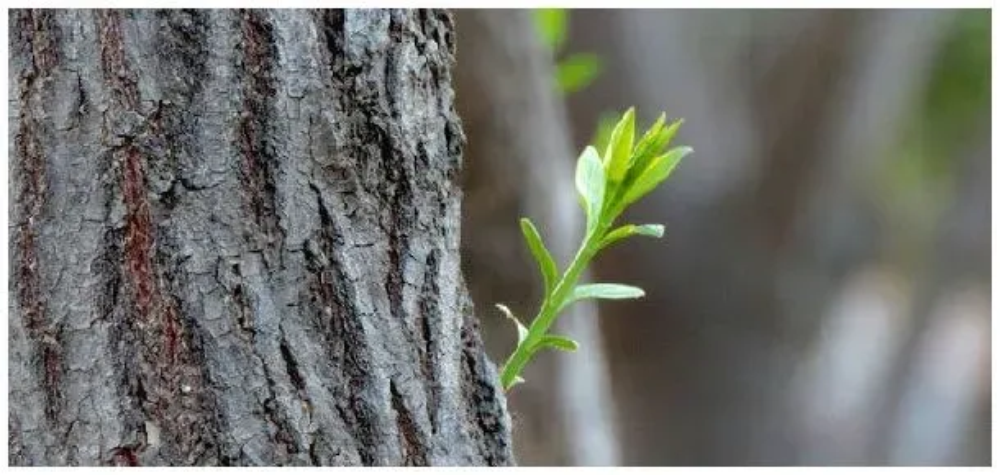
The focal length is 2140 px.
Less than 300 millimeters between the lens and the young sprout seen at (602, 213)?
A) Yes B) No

B)

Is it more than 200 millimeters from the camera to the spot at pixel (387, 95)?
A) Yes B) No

A)

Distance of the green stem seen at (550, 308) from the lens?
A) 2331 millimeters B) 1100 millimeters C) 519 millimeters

C)

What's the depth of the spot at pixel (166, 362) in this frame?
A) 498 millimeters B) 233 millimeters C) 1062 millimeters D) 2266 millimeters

A)

